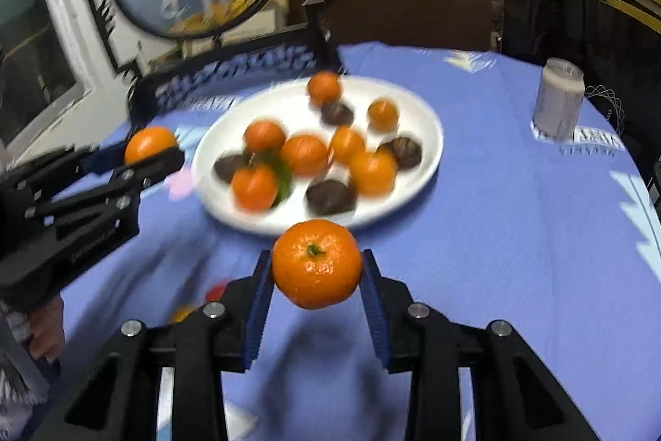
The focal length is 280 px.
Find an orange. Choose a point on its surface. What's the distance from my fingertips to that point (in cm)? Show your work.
Where the fingertips would meet: pixel (317, 262), depth ~ 12.9 cm
Orange: pixel (316, 257), depth ~ 10.3 cm
Forward = object depth - fingertip depth = 10.3 - 12.9 = -2.6 cm
Right of the fingertips ~ -0.1 cm
Down from the fingertips ~ -0.9 cm
Total distance = sqrt(forward**2 + right**2 + down**2) = sqrt((-2.6)**2 + (-0.1)**2 + (-0.9)**2) = 2.8 cm
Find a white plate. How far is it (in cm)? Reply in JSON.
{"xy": [285, 103], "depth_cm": 36.9}
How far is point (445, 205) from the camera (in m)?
0.229
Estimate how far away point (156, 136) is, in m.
0.164
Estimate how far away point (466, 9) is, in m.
0.773
